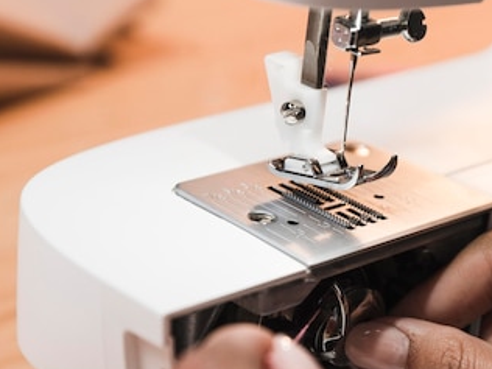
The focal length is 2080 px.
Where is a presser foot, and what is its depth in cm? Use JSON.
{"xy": [329, 176], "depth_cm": 55.0}
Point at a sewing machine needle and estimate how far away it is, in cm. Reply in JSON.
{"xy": [347, 100], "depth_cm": 55.0}
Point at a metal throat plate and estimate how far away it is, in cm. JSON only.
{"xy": [337, 210], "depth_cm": 54.4}
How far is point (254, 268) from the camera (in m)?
0.515
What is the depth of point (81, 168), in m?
0.566
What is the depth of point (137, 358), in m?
0.517
